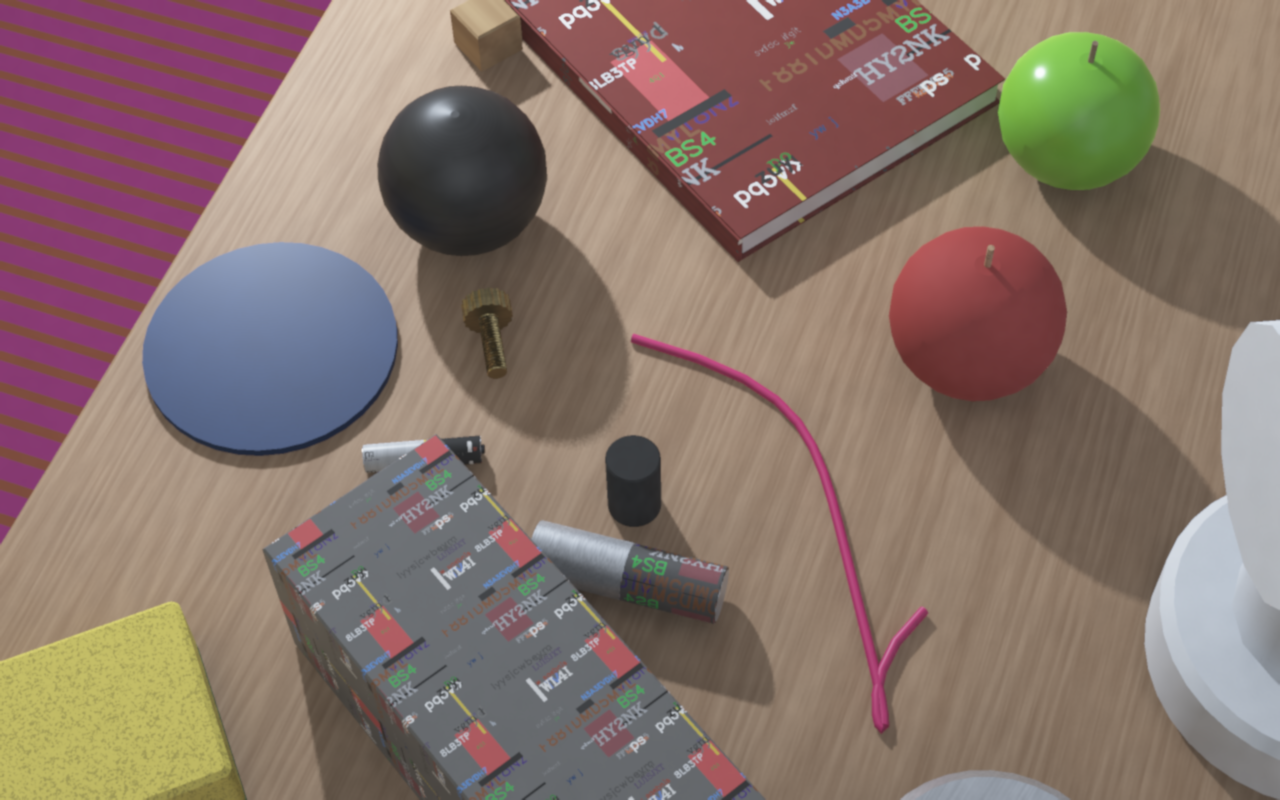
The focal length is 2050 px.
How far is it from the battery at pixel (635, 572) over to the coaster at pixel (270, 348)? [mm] 180 mm
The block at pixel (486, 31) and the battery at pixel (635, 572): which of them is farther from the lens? the block
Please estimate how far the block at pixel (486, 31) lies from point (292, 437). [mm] 203 mm
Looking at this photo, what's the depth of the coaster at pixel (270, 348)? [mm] 796 mm
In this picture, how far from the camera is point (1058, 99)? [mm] 796 mm
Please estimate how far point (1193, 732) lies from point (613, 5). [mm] 392 mm
